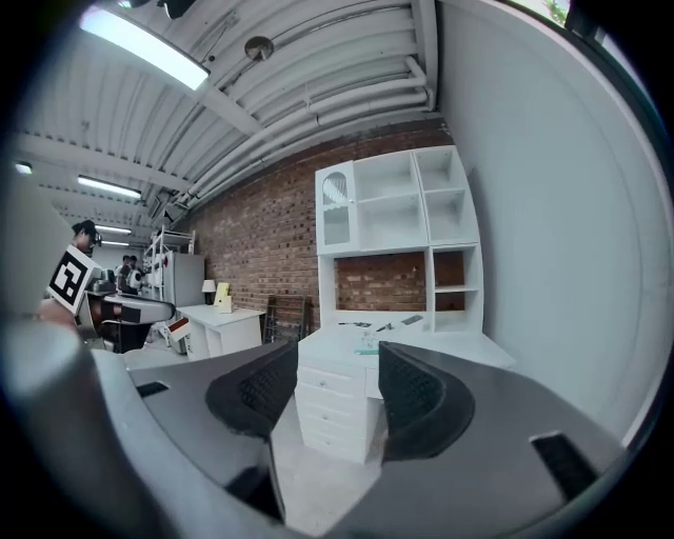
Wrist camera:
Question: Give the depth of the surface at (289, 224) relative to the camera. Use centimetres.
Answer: 157.4 centimetres

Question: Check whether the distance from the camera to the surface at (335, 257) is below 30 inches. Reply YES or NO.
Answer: NO

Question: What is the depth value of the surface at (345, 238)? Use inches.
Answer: 39.4 inches

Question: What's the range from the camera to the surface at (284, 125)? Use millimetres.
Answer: 1152 millimetres

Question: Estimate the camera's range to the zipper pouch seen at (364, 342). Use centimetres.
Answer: 72.3 centimetres

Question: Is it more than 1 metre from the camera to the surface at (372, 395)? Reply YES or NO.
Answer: NO

